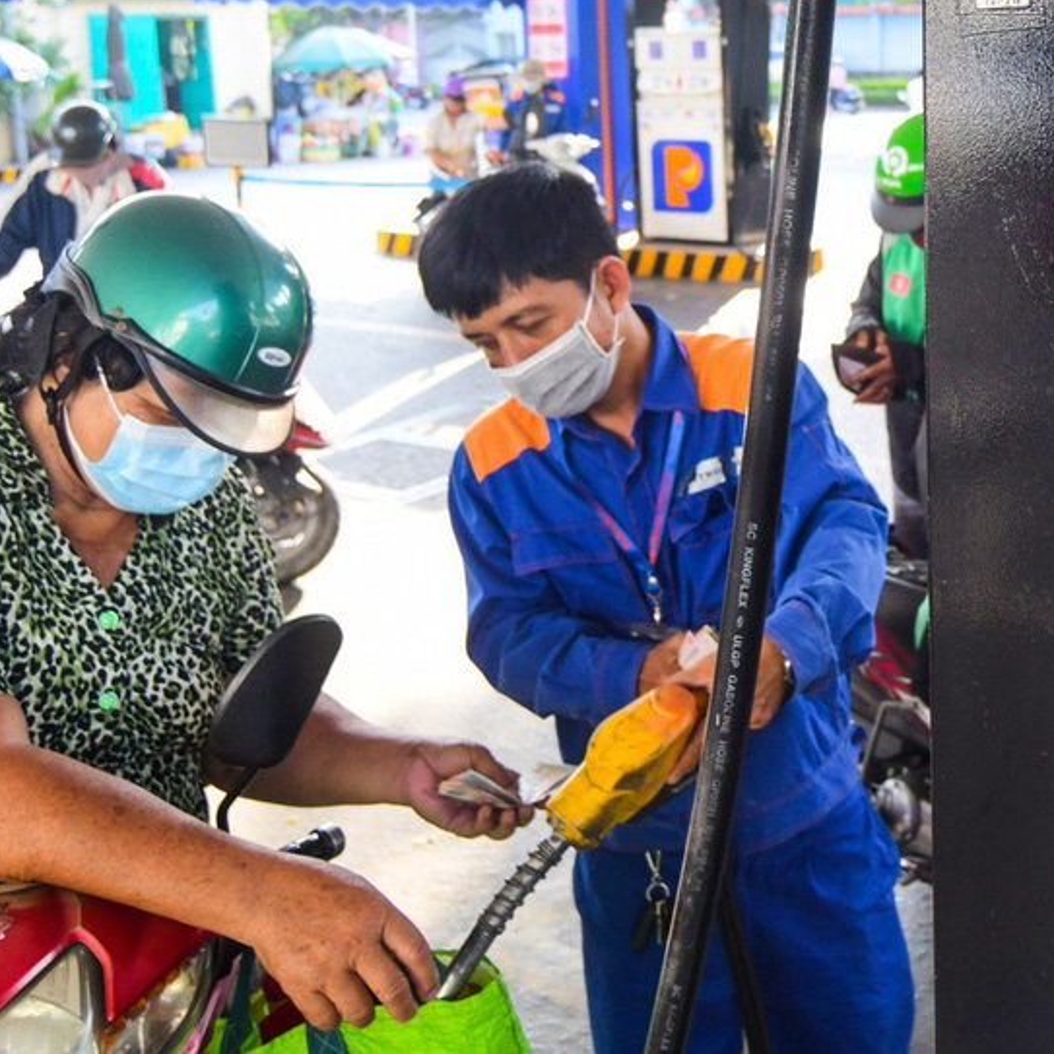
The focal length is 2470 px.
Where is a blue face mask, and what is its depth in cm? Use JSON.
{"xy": [150, 464], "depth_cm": 269.9}
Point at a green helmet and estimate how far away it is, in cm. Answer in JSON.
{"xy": [197, 313], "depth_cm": 267.9}
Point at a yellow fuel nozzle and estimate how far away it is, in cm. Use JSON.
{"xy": [624, 765], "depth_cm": 255.8}
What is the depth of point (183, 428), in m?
2.69
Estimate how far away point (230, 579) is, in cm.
294.6
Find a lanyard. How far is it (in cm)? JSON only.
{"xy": [657, 527], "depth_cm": 309.6}
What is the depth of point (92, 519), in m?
2.75
